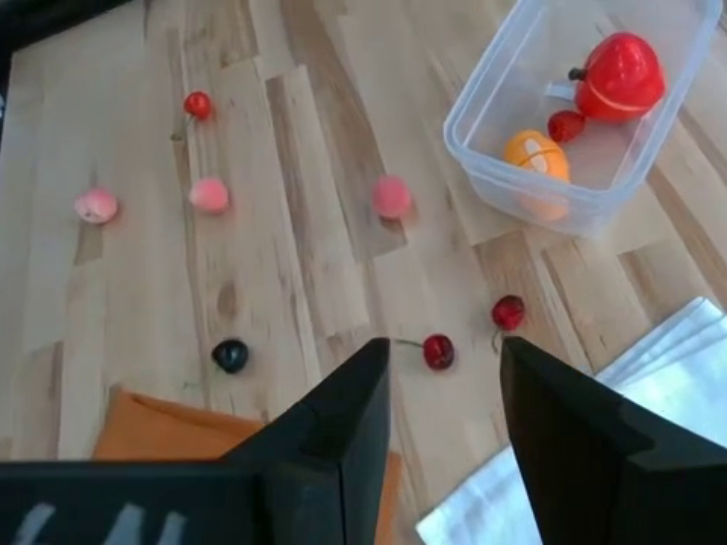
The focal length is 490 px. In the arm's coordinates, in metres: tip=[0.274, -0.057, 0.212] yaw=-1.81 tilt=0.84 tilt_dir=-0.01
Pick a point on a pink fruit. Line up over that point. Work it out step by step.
Pink fruit: pixel (391, 196)
Spot straight below the gripper: (508, 456)
Gap right in the image ~ -0.070 m
Gap up in the image ~ 0.185 m
Image right, in the arm's axes = (cos(yaw), sin(yaw)) = (cos(-1.81), sin(-1.81)) = (-0.237, -0.972)
Image up, in the arm's axes = (-sin(yaw), cos(yaw)) = (0.972, -0.237)
Move = gap right * image right + gap up * image up = -0.070 * (-0.237, -0.972) + 0.185 * (0.972, -0.237) = (0.196, 0.024) m
Goal = tip + move = (0.274, -0.057) + (0.196, 0.024) = (0.470, -0.033) m
Distance to move = sqrt(0.196**2 + 0.024**2) = 0.197 m
Lined up before the move (within 0.02 m)? 0.197 >= 0.02, so no
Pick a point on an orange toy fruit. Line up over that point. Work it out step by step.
Orange toy fruit: pixel (535, 156)
Spot straight below the gripper: (508, 456)
Gap right in the image ~ 0.036 m
Gap up in the image ~ 0.189 m
Image right, in the arm's axes = (cos(yaw), sin(yaw)) = (cos(-1.81), sin(-1.81)) = (-0.237, -0.972)
Image up, in the arm's axes = (-sin(yaw), cos(yaw)) = (0.972, -0.237)
Move = gap right * image right + gap up * image up = 0.036 * (-0.237, -0.972) + 0.189 * (0.972, -0.237) = (0.175, -0.080) m
Goal = tip + move = (0.274, -0.057) + (0.175, -0.080) = (0.449, -0.137) m
Distance to move = sqrt(0.175**2 + (-0.080)**2) = 0.192 m
Lined up before the move (within 0.02 m)? 0.192 >= 0.02, so no
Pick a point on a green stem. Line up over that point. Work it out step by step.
Green stem: pixel (576, 73)
Spot straight below the gripper: (508, 456)
Gap right in the image ~ 0.072 m
Gap up in the image ~ 0.249 m
Image right, in the arm's axes = (cos(yaw), sin(yaw)) = (cos(-1.81), sin(-1.81)) = (-0.237, -0.972)
Image up, in the arm's axes = (-sin(yaw), cos(yaw)) = (0.972, -0.237)
Move = gap right * image right + gap up * image up = 0.072 * (-0.237, -0.972) + 0.249 * (0.972, -0.237) = (0.225, -0.129) m
Goal = tip + move = (0.274, -0.057) + (0.225, -0.129) = (0.499, -0.186) m
Distance to move = sqrt(0.225**2 + (-0.129)**2) = 0.259 m
Lined up before the move (within 0.02 m)? 0.259 >= 0.02, so no
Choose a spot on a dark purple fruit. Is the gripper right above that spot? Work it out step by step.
Dark purple fruit: pixel (227, 356)
Spot straight below the gripper: (508, 456)
Gap right in the image ~ -0.192 m
Gap up in the image ~ 0.070 m
Image right, in the arm's axes = (cos(yaw), sin(yaw)) = (cos(-1.81), sin(-1.81)) = (-0.237, -0.972)
Image up, in the arm's axes = (-sin(yaw), cos(yaw)) = (0.972, -0.237)
Move = gap right * image right + gap up * image up = -0.192 * (-0.237, -0.972) + 0.070 * (0.972, -0.237) = (0.114, 0.170) m
Goal = tip + move = (0.274, -0.057) + (0.114, 0.170) = (0.388, 0.113) m
Distance to move = sqrt(0.114**2 + 0.170**2) = 0.205 m
Lined up (within 0.02 m)? 0.205 >= 0.02, so no
